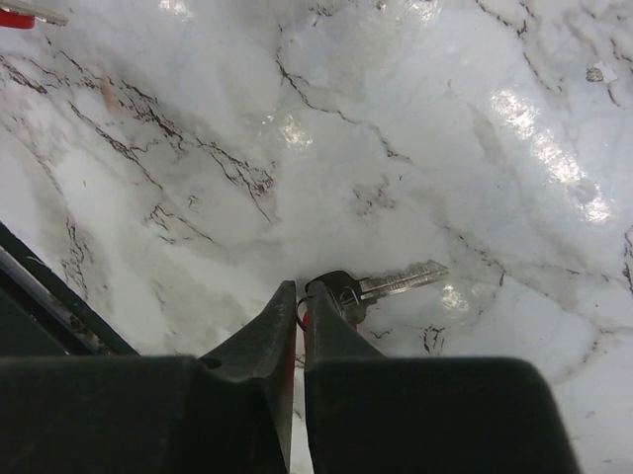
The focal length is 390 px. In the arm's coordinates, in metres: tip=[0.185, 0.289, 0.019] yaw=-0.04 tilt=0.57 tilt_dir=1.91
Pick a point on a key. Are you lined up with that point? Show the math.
Key: pixel (352, 295)
Spot straight below the gripper: (307, 282)
Offset right in the image ≈ 0.019 m
Offset up in the image ≈ -0.002 m
Image right, in the arm's axes = (cos(yaw), sin(yaw)) = (cos(-0.04), sin(-0.04)) = (0.999, -0.040)
Image up, in the arm's axes = (-sin(yaw), cos(yaw)) = (0.040, 0.999)
Move = offset right × image right + offset up × image up = 0.019 × (0.999, -0.040) + (-0.002) × (0.040, 0.999) = (0.019, -0.003) m
New position = tip + move = (0.185, 0.289) + (0.019, -0.003) = (0.204, 0.286) m
Distance to move = √(0.019² + (-0.003)²) = 0.019 m
Lined up (within 0.02 m)? 0.019 < 0.02, so yes
